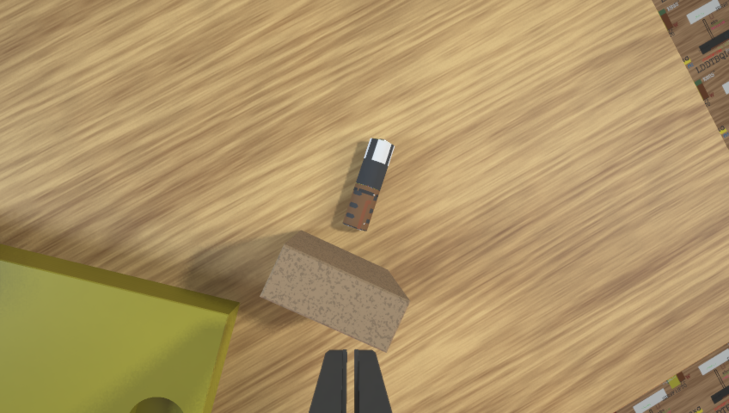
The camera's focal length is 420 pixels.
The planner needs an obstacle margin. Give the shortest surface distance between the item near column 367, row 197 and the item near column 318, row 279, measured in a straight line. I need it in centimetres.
1.3
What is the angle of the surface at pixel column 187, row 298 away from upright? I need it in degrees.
0
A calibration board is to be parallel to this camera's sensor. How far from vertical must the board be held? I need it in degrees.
86
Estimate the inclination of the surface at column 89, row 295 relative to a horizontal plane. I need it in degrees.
0
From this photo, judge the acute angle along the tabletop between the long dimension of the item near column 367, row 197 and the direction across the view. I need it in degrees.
72
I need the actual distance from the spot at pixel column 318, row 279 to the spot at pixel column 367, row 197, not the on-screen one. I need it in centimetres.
7.4
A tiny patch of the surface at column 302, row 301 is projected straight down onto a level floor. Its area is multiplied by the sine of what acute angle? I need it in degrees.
90
